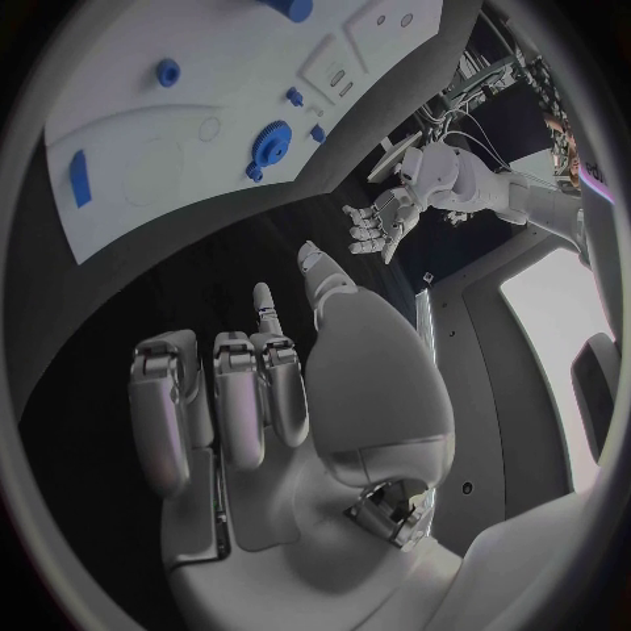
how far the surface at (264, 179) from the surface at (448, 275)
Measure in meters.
about 3.46 m
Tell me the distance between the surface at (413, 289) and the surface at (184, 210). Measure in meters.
about 3.59 m
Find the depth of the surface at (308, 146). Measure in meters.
about 0.27 m
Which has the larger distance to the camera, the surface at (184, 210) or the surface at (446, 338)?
the surface at (446, 338)
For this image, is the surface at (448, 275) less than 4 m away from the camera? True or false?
true
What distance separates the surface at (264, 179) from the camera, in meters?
about 0.27 m
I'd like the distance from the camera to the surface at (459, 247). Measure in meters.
about 2.28 m
